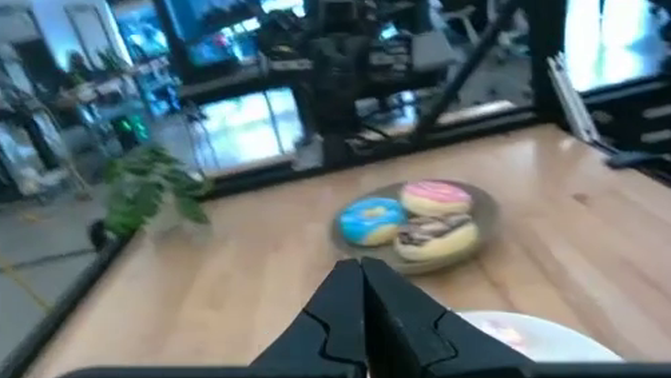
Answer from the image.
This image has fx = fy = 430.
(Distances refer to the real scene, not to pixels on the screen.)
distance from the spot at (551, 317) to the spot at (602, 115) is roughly 510 millimetres
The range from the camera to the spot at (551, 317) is 360 millimetres.
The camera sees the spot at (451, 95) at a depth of 722 millimetres.
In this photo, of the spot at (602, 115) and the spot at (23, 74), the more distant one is the spot at (23, 74).
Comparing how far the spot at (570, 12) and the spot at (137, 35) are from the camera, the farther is the spot at (137, 35).
